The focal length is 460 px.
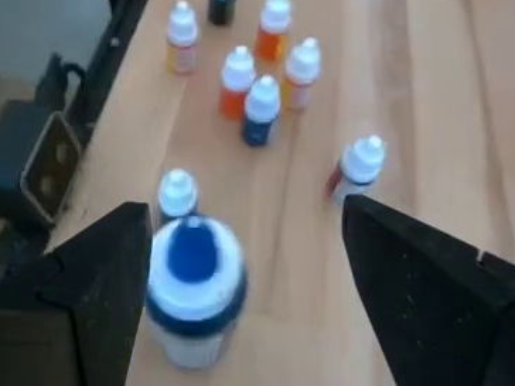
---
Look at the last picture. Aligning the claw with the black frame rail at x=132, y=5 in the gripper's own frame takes 6.3 cm to the left and 2.6 cm up.
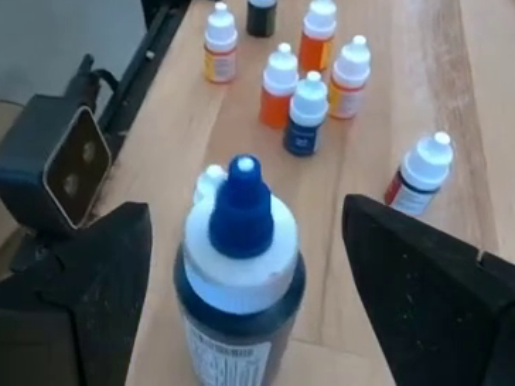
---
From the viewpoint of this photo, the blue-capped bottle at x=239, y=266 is 10.1 cm away.
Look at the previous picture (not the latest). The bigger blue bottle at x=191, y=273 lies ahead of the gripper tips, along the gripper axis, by 1.1 cm.
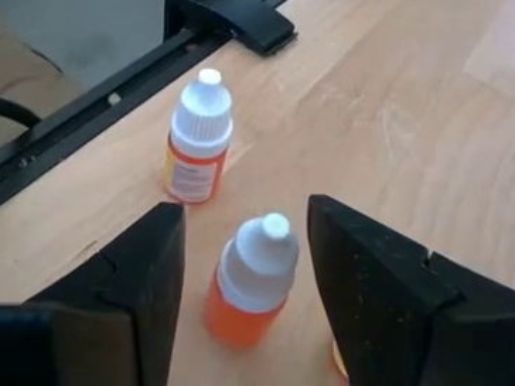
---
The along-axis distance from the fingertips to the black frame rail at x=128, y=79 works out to 9.0 cm.
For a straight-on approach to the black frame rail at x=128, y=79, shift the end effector 4.2 cm to the left and 1.0 cm up.
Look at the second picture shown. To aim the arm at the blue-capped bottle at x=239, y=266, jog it 0.3 cm to the left and 0.7 cm down.
